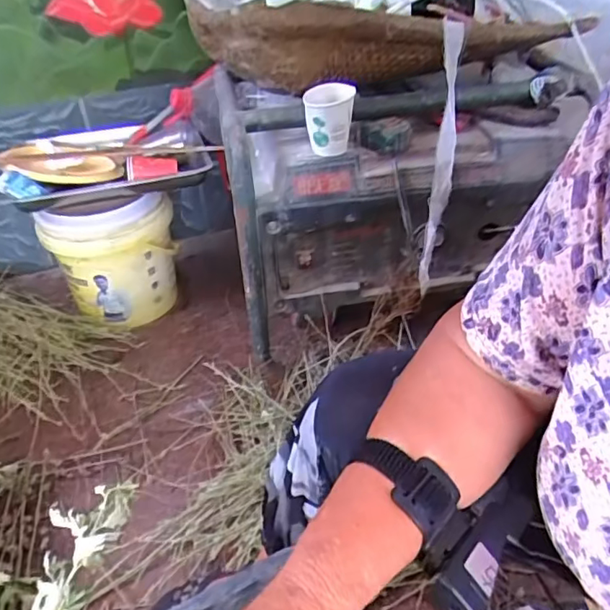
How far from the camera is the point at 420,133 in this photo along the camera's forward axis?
84.0cm

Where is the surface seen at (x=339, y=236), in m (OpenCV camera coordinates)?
(0.055, -0.110, 0.869)

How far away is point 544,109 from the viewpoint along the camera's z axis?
833 millimetres

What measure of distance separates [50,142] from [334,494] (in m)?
1.236

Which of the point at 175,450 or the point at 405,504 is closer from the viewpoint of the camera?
the point at 405,504

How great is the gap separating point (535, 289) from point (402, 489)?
0.137m

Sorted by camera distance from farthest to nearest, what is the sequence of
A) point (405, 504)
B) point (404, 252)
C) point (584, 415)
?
1. point (404, 252)
2. point (405, 504)
3. point (584, 415)

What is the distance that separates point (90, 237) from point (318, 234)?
50.1cm

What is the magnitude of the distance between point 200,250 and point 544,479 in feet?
4.421

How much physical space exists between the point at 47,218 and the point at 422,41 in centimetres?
78.7

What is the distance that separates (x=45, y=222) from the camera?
1.107 meters

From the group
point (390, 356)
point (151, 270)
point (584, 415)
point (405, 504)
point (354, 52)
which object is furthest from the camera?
point (151, 270)

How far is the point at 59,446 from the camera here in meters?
0.981

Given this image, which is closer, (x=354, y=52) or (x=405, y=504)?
(x=405, y=504)

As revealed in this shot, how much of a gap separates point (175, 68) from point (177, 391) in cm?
76.0

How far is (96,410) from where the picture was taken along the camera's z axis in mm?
1052

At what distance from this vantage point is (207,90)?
1.188 m

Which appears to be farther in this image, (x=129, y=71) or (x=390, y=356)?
(x=129, y=71)

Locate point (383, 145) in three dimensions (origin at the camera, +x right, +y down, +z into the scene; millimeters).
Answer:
(118, -241, 820)

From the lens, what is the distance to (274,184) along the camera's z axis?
816mm

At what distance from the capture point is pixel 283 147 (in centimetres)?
86.7

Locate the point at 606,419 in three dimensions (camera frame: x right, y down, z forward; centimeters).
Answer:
(14.6, 5.5, 26.3)

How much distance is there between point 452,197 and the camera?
2.797ft
